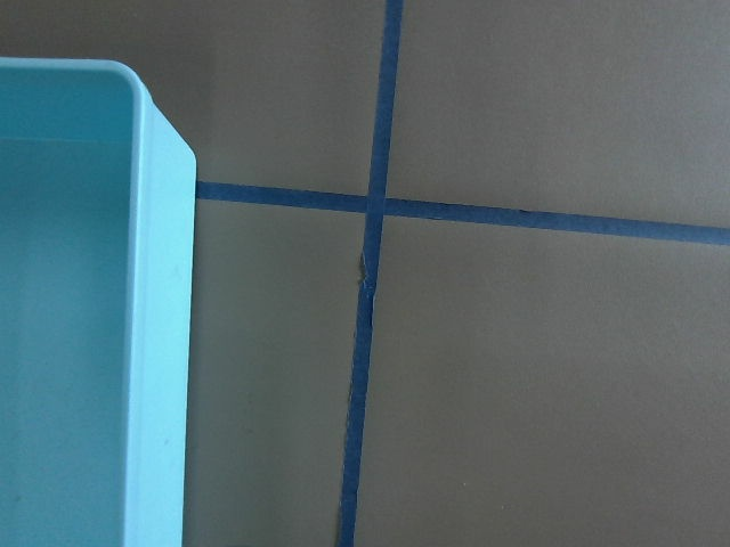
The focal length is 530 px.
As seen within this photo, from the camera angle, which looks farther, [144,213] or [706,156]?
[706,156]

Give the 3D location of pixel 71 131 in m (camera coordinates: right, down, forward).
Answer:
(-0.163, -0.078, 0.291)

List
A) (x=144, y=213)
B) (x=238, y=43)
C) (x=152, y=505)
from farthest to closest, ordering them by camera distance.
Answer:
(x=238, y=43), (x=152, y=505), (x=144, y=213)

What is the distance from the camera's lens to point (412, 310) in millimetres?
315

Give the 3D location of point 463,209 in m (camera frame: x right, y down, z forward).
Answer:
(0.058, -0.037, 0.315)

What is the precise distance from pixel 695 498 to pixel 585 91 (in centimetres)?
25.6

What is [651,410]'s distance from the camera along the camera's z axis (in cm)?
31.9

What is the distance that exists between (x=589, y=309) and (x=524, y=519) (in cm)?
13.3

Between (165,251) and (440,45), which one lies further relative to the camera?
(440,45)

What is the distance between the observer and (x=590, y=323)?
0.317 m

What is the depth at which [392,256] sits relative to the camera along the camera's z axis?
0.314 metres

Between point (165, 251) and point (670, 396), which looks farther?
point (670, 396)

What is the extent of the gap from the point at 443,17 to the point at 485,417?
24.0 centimetres

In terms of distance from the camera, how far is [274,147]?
1.021 ft

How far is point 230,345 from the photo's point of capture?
312 mm

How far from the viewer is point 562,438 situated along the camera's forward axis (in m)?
0.318

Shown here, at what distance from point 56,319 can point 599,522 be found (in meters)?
0.346

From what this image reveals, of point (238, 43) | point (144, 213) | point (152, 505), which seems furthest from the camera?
point (238, 43)

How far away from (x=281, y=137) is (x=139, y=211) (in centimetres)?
12.4

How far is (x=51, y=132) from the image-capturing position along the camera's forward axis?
0.295 m

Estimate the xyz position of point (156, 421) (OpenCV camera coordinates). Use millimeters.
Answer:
(-98, 70, 246)

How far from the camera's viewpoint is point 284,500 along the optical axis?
1.031 ft

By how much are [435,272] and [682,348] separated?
0.516 ft
